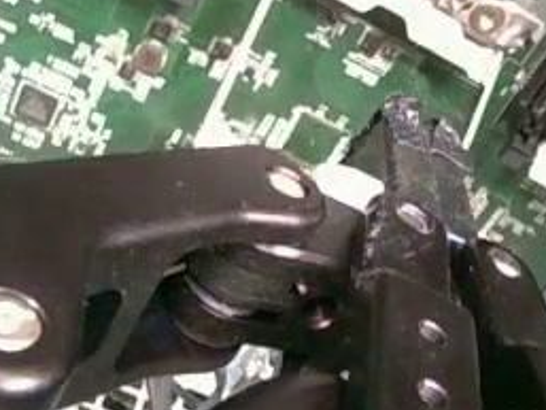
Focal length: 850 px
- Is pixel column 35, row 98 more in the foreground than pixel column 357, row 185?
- no
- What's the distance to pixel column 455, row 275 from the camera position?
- 0.12 metres
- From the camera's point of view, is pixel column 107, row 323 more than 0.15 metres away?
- no
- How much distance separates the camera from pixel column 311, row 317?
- 0.11 metres
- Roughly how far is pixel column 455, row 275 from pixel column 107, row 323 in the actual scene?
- 0.05 metres
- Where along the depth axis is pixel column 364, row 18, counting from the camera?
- 0.22 metres
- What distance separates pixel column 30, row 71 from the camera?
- 0.24 metres
